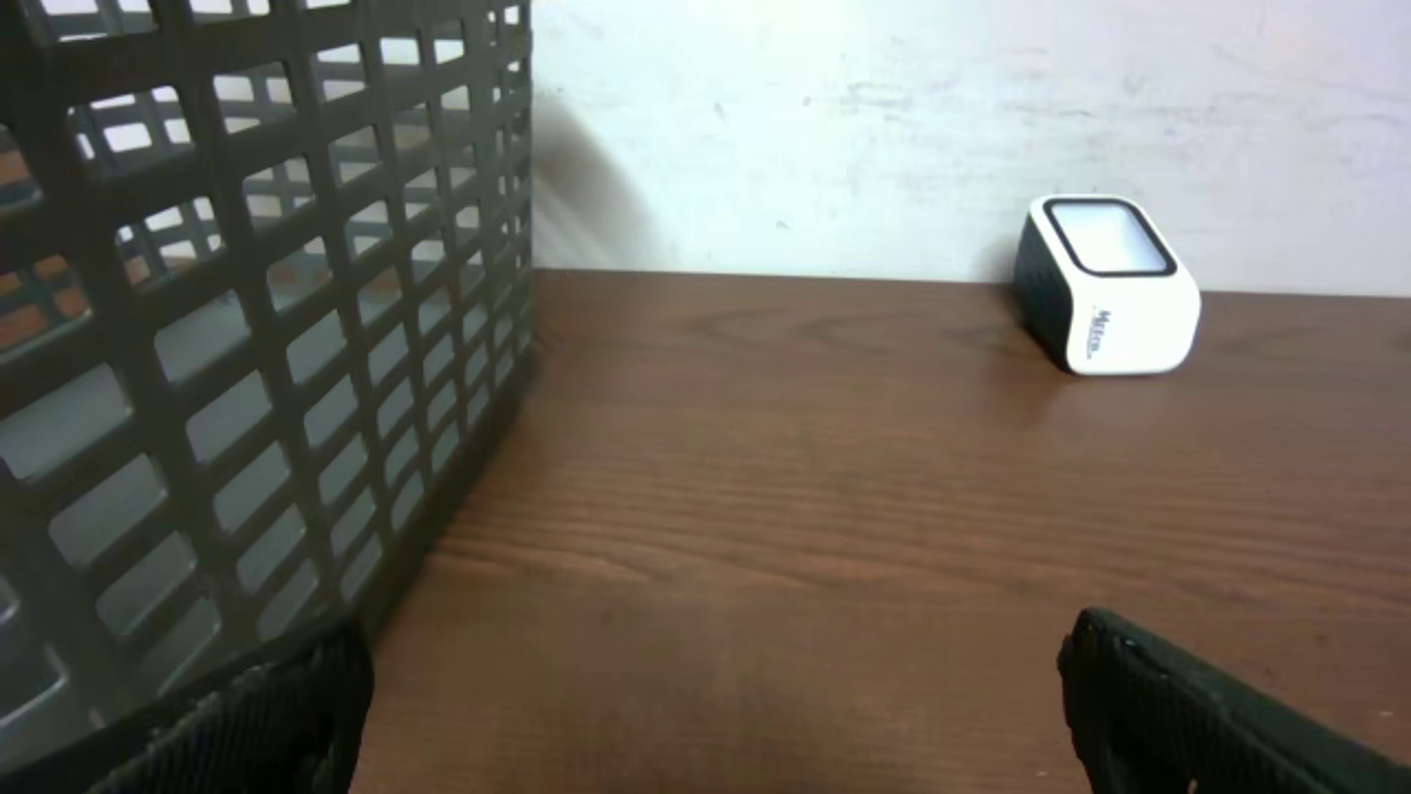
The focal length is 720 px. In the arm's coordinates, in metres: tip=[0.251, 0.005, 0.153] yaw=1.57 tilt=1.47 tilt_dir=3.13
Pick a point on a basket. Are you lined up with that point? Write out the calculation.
Basket: at (267, 298)
Going straight down, the gripper lands: below the image
Offset right in the image ~ -0.116 m
Offset up in the image ~ 0.110 m
Image right, in the arm's axes = (cos(yaw), sin(yaw)) = (cos(1.57), sin(1.57)) = (0.001, 1.000)
Image up, in the arm's axes = (-sin(yaw), cos(yaw)) = (-1.000, 0.001)
Move = offset right * image right + offset up * image up = -0.116 * (0.001, 1.000) + 0.110 * (-1.000, 0.001) = (-0.110, -0.116) m
Goal = tip + move = (0.251, 0.005) + (-0.110, -0.116) = (0.141, -0.111) m
Distance to move = sqrt((-0.110)**2 + (-0.116)**2) = 0.160 m
Lined up (within 0.02 m)? 0.160 >= 0.02, so no
